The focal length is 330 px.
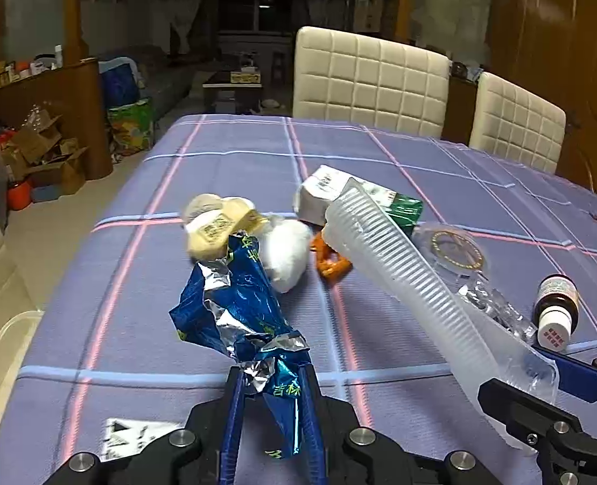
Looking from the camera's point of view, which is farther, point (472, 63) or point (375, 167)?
point (472, 63)

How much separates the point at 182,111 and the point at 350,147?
3545mm

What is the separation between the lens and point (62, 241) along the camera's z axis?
1432 mm

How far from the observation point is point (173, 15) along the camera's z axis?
176.23 inches

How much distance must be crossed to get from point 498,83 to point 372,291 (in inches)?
33.05

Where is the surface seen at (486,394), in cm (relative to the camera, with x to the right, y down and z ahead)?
(8.6, 6.3, 11.9)

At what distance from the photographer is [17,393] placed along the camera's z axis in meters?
0.130

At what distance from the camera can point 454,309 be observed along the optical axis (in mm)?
139

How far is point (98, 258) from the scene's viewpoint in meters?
0.237

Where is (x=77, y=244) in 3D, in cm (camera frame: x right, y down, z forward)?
(-113.0, -2.9, 143.0)

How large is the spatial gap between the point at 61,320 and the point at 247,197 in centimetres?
21.1

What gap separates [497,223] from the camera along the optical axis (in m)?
0.371

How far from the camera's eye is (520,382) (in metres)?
0.137

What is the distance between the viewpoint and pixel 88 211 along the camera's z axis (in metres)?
1.676

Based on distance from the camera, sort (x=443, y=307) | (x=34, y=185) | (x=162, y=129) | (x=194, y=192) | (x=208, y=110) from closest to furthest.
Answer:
(x=443, y=307) → (x=194, y=192) → (x=34, y=185) → (x=162, y=129) → (x=208, y=110)

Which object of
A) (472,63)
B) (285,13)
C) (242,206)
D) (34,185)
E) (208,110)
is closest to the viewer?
(242,206)

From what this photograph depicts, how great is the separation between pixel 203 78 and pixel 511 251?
15.686 ft

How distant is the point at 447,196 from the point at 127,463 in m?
0.435

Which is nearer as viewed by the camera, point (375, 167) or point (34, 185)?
point (375, 167)

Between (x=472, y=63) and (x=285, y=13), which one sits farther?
(x=285, y=13)

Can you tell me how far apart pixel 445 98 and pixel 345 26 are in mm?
4846

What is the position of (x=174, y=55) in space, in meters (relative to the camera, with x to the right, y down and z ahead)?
(-2.074, -3.408, 4.889)

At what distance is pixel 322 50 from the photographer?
2.175 ft
